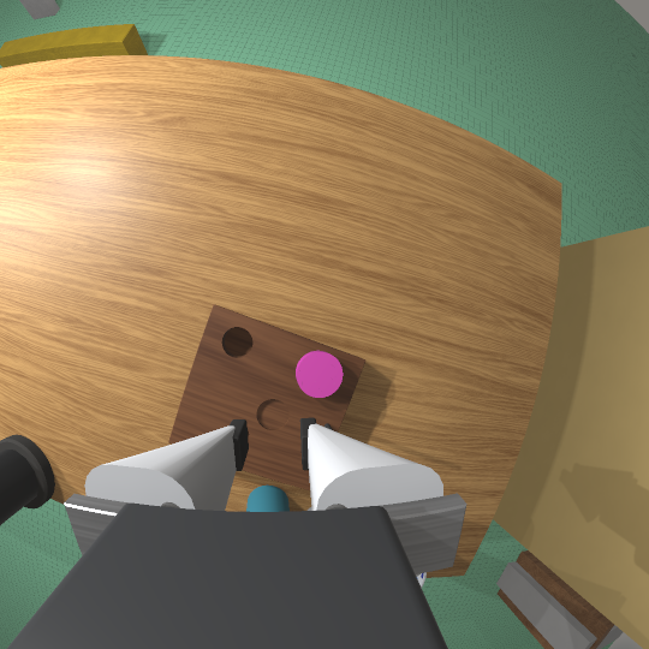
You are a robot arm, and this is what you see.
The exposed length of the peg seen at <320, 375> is 0.013 meters.
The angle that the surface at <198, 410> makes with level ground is 0 degrees.
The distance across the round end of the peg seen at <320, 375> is 0.039 meters.
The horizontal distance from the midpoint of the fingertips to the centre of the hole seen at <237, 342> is 0.041 meters.
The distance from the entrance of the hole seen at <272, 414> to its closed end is 0.004 meters.
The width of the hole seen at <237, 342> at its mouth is 0.027 meters.
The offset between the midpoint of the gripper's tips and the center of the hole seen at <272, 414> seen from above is 0.035 meters.
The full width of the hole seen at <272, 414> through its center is 0.029 meters.
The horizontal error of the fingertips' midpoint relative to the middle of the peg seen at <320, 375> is 0.039 meters.
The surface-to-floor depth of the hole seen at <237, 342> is 0.017 meters.
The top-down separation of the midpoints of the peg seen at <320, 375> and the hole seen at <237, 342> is 0.074 meters.
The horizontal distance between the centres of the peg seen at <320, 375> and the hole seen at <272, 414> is 0.054 meters.
